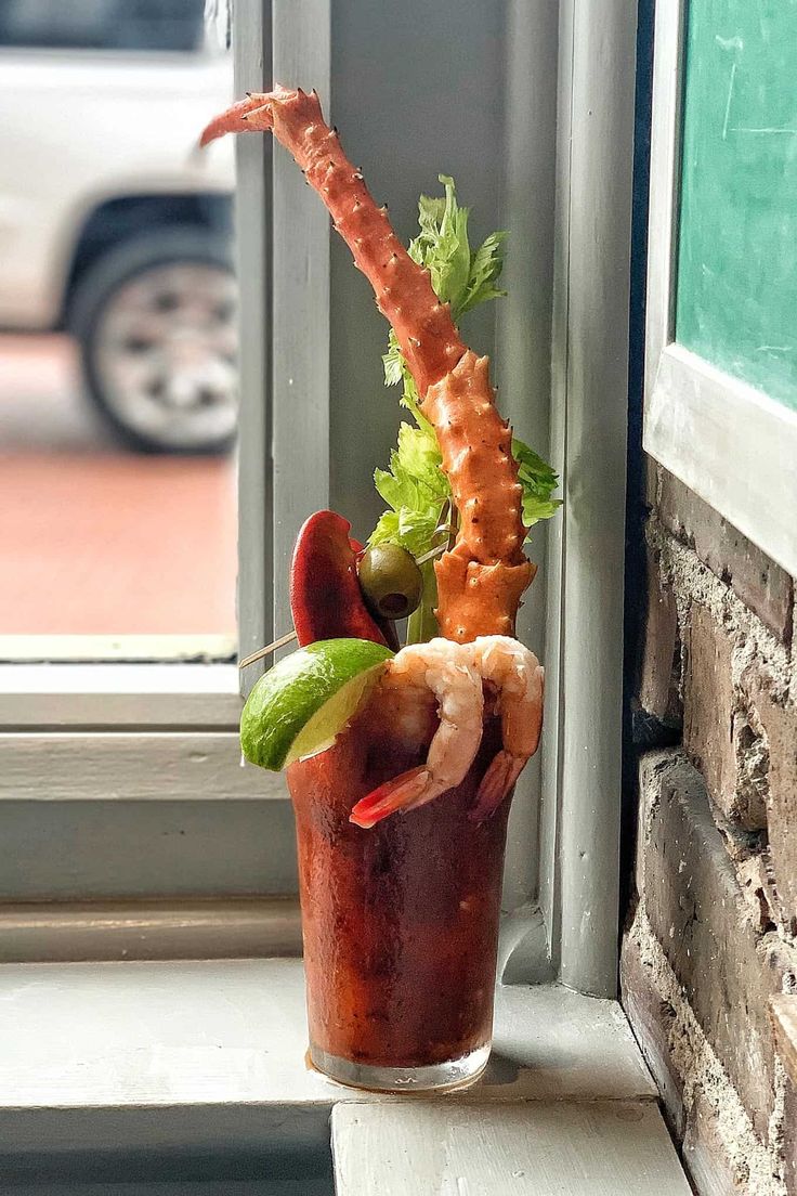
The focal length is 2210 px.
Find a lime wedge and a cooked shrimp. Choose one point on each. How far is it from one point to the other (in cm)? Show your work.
Lime wedge: pixel (308, 700), depth ~ 73.9 cm
Cooked shrimp: pixel (458, 719), depth ~ 75.9 cm
Gap in the image plane ~ 5.1 cm
Depth gap = 75.9 - 73.9 = 2.0 cm
Total distance = sqrt(gap in the image plane**2 + depth gap**2) = sqrt(5.1**2 + 2.0**2) = 5.5 cm
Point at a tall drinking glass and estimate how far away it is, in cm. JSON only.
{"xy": [395, 915], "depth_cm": 78.9}
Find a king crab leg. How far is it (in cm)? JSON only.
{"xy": [430, 365], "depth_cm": 81.6}
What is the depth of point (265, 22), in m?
0.904
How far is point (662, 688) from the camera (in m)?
0.848
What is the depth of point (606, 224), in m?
0.855
